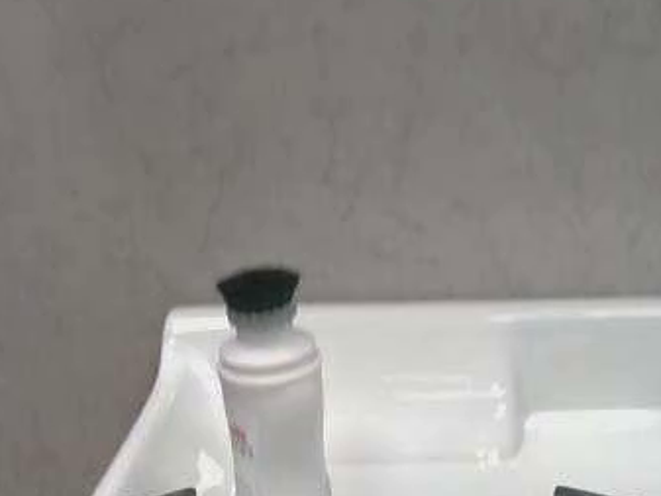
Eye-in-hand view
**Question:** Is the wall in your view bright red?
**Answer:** No, it's grey.

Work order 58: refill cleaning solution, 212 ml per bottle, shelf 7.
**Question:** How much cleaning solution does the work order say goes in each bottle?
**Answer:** The work order says 212 ml per bottle.

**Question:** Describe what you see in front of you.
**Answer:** A white bottle-like tube topped with a black, flared brush stands in front of a glossy white basin or tray. Behind it is a plain grey wall with a faintly mottled texture. Two dark tips, probably my gripper's, show at the bottom edge of the view.

**Question:** Distance between pixel x=477, y=246 and the tube at x=273, y=432 please
In mm, please.
**Answer:** about 235 mm

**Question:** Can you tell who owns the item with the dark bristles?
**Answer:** No, I can't tell who owns it from the photo.

